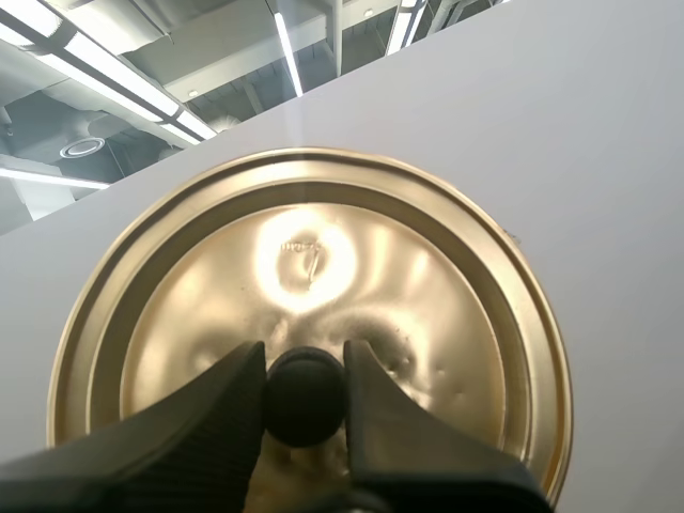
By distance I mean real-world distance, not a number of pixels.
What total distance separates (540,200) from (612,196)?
5.1 centimetres

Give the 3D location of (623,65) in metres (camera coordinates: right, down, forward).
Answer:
(0.211, -0.142, 0.316)

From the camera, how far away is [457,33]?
32.7cm

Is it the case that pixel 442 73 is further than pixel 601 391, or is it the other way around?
pixel 442 73

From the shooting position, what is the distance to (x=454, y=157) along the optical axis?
0.30 meters

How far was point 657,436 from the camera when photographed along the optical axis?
0.24m

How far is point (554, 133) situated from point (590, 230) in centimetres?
7.6

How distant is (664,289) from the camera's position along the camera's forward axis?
0.27 metres

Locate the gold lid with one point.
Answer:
[311,250]

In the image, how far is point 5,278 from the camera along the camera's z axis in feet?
0.90

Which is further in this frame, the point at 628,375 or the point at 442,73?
the point at 442,73

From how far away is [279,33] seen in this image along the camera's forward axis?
156.7 cm

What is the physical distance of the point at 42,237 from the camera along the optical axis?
0.28 metres

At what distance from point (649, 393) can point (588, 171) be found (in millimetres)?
150

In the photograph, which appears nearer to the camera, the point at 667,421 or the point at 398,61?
the point at 667,421

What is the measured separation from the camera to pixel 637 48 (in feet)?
1.05

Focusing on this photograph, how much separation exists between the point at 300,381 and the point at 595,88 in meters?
0.32

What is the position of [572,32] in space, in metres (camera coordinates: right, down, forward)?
(0.177, -0.172, 0.326)
